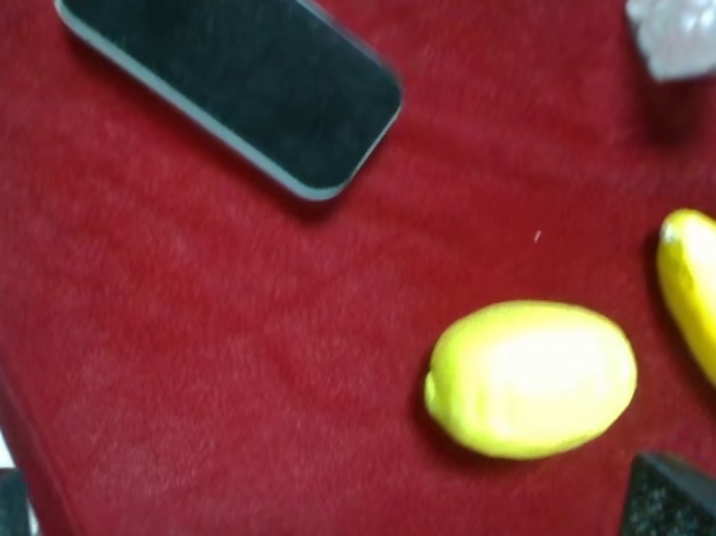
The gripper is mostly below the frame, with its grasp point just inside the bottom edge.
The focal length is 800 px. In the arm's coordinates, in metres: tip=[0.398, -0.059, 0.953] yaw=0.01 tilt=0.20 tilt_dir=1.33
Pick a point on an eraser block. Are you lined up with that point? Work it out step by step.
Eraser block: at (232, 81)
Going straight down, the gripper lands at: (261, 282)
Offset right in the image ≈ -0.011 m
Offset up in the image ≈ 0.079 m
Image right, in the arm's axes = (cos(yaw), sin(yaw)) = (cos(0.01), sin(0.01)) = (1.000, 0.010)
Image up, in the arm's axes = (-sin(yaw), cos(yaw)) = (-0.010, 1.000)
Move = offset right × image right + offset up × image up = -0.011 × (1.000, 0.010) + 0.079 × (-0.010, 1.000) = (-0.012, 0.079) m
New position = tip + move = (0.398, -0.059) + (-0.012, 0.079) = (0.386, 0.020) m
Length of the move = √((-0.012)² + 0.079²) = 0.080 m
Lined up (within 0.02 m)? 0.080 ≥ 0.02, so no
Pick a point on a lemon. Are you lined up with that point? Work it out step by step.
Lemon: at (531, 378)
Going straight down, the gripper lands at: (261, 282)
Offset right in the image ≈ 0.098 m
Offset up in the image ≈ -0.027 m
Image right, in the arm's axes = (cos(yaw), sin(yaw)) = (cos(0.01), sin(0.01)) = (1.000, 0.010)
Image up, in the arm's axes = (-sin(yaw), cos(yaw)) = (-0.010, 1.000)
Move = offset right × image right + offset up × image up = 0.098 × (1.000, 0.010) + (-0.027) × (-0.010, 1.000) = (0.098, -0.026) m
New position = tip + move = (0.398, -0.059) + (0.098, -0.026) = (0.496, -0.085) m
Length of the move = √(0.098² + (-0.026)²) = 0.101 m
Lined up (within 0.02 m)? 0.101 ≥ 0.02, so no
